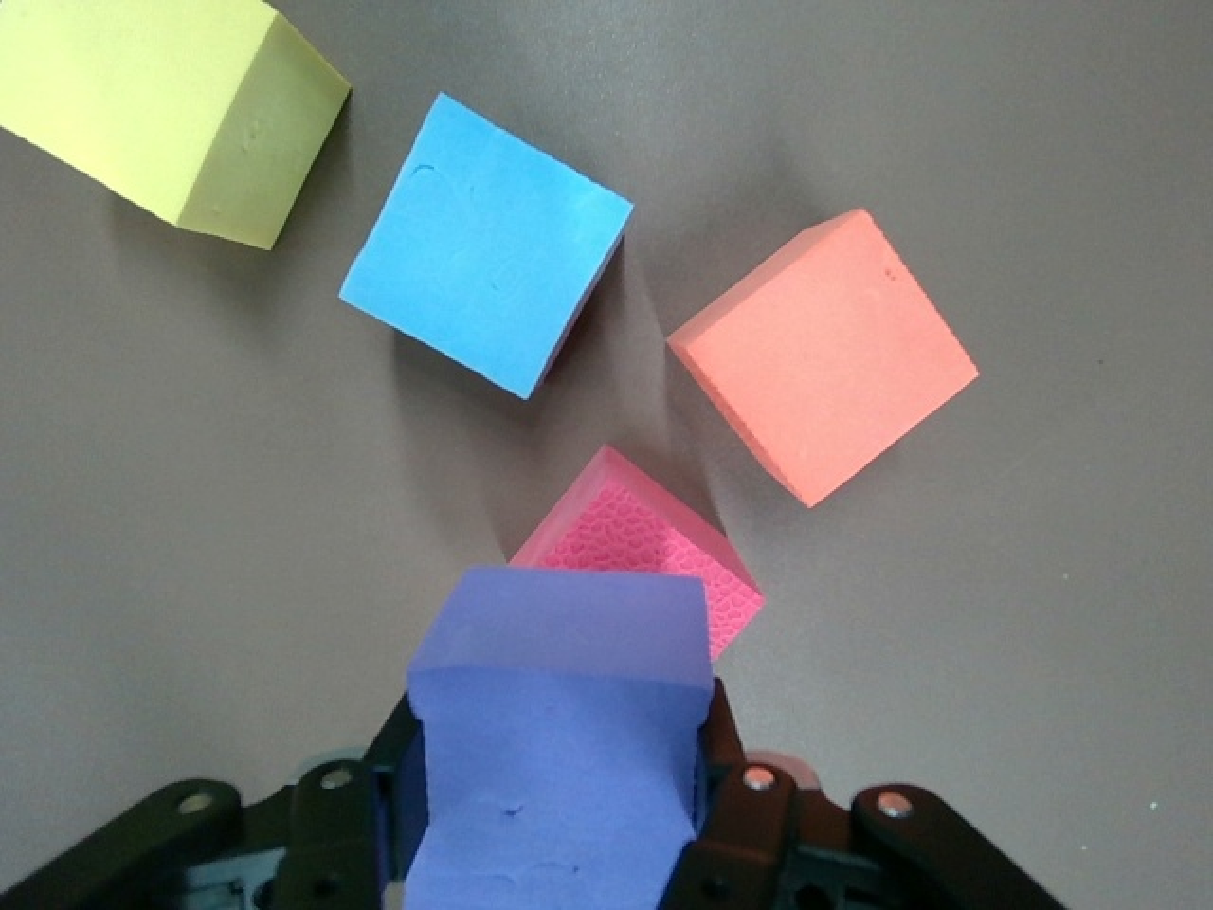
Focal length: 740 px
After a horizontal flip of the image, would the yellow block at (x=196, y=105) sit on the right side of the light blue block at (x=489, y=245)?
Options: no | yes
-> yes
To pan the camera from the yellow block at (x=196, y=105) toward the light blue block at (x=489, y=245), which way should it turn, right or left?
Options: right | left
-> right
If the robot was trying to centre the orange block at (x=823, y=355), did its aim overshoot to the left?
Options: yes | no
-> yes
